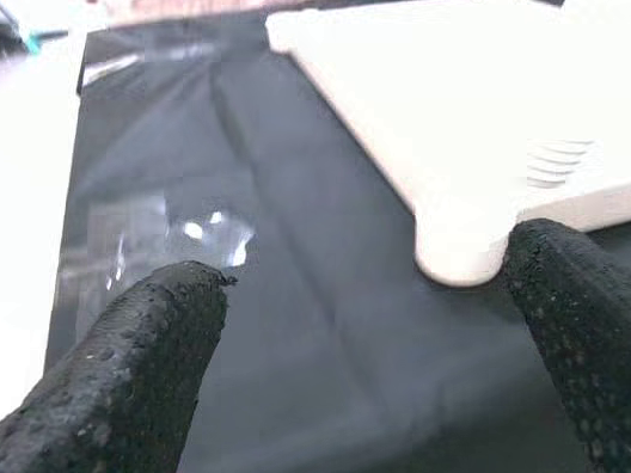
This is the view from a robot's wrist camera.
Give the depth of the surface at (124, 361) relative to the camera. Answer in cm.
6.5

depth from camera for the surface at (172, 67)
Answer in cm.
61.9

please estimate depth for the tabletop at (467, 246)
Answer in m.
0.262

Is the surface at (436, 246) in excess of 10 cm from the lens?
yep

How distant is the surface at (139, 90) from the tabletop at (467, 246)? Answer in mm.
449

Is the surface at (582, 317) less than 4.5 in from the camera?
yep

